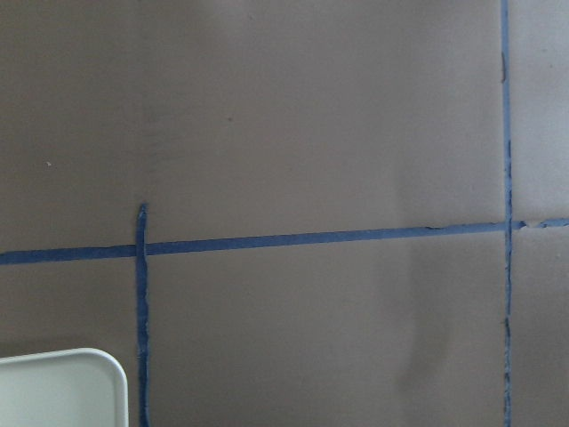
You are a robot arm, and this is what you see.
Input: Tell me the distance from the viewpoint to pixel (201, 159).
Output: 360 millimetres.
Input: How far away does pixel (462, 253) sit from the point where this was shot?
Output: 457 millimetres.
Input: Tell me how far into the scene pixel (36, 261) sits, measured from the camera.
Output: 319 millimetres.
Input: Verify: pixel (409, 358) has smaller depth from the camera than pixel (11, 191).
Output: No.
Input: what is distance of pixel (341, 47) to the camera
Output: 403 millimetres.
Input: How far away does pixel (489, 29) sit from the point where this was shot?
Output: 464 millimetres.
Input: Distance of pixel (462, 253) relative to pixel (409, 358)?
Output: 129 millimetres.
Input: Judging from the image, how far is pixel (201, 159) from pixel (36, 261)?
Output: 152 millimetres.
